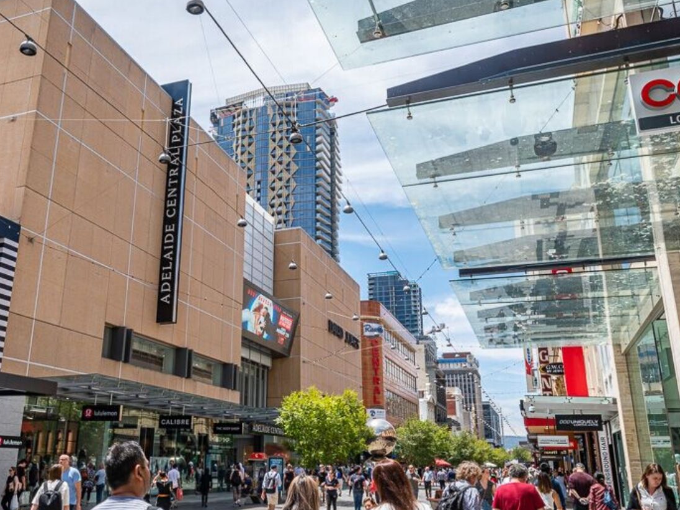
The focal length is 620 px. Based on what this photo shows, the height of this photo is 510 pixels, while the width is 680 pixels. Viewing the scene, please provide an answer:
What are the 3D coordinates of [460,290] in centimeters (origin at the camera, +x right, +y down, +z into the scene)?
(323, 99, 1748)

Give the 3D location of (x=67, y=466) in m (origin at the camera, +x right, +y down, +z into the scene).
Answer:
(-4.52, 3.50, 9.80)

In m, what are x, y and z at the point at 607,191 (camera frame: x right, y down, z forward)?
(4.67, -1.12, 11.59)

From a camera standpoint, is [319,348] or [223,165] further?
[319,348]

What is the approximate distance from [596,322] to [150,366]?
62.8ft

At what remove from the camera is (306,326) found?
5198 centimetres

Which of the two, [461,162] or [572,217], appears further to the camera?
[572,217]

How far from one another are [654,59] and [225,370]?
3179 centimetres

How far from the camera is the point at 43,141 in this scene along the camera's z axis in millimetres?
22333

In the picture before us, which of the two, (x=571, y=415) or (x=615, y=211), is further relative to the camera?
(x=571, y=415)

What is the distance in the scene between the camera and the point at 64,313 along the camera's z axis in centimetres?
2281

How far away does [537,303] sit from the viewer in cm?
1864

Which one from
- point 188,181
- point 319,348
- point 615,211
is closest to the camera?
point 615,211

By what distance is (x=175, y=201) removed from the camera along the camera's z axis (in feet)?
97.4

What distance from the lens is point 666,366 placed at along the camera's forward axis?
53.9 ft

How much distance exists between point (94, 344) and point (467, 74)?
2041 cm

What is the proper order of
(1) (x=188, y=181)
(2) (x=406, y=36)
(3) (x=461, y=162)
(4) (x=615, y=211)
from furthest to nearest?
(1) (x=188, y=181)
(4) (x=615, y=211)
(3) (x=461, y=162)
(2) (x=406, y=36)

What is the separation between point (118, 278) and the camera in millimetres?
26053

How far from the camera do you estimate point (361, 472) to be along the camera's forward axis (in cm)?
2347

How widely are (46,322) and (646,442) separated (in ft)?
67.4

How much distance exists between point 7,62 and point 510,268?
20.3m

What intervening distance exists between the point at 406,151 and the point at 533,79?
91.7 inches

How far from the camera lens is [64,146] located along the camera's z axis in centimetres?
2353
